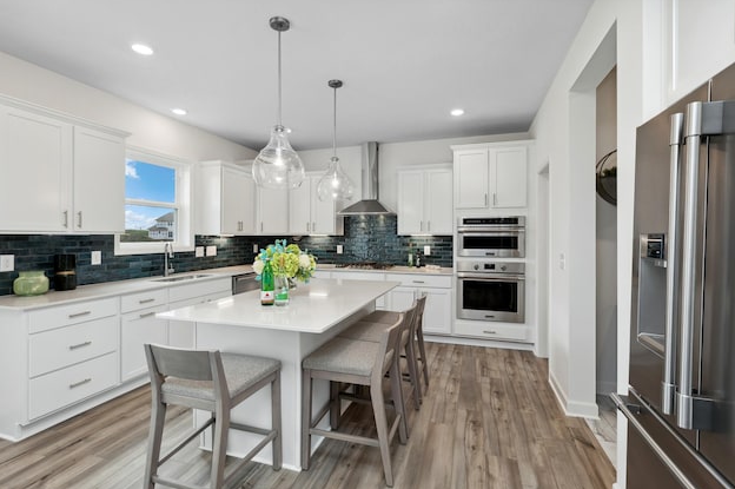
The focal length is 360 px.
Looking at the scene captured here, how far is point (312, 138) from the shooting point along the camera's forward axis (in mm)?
5107

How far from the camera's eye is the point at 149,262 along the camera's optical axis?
3.95 meters

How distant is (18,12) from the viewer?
87.6 inches

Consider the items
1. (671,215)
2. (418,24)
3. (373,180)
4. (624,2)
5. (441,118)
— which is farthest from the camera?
(373,180)

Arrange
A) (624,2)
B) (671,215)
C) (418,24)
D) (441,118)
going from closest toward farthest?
(671,215)
(624,2)
(418,24)
(441,118)

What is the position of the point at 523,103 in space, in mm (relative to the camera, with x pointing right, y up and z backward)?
(1616, 1465, -3715)

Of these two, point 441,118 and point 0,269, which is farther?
point 441,118

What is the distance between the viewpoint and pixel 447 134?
4889 millimetres

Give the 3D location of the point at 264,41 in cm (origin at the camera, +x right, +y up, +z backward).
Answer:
(-74, 145, -257)

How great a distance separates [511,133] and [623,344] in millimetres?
3643

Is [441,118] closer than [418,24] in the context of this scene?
No

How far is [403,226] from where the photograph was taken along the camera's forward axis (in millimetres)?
4969

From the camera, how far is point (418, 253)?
5.20 metres

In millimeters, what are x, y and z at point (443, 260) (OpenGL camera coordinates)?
(1074, -232, -5070)

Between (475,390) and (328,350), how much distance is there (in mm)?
1646

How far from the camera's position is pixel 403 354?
3.49m

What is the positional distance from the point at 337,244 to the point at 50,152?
3610 millimetres

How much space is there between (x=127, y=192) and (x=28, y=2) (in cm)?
191

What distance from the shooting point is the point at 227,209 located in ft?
15.2

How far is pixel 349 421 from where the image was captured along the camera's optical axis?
8.50ft

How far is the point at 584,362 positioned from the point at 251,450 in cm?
233

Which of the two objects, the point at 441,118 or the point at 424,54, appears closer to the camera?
the point at 424,54

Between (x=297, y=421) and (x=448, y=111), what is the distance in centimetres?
341
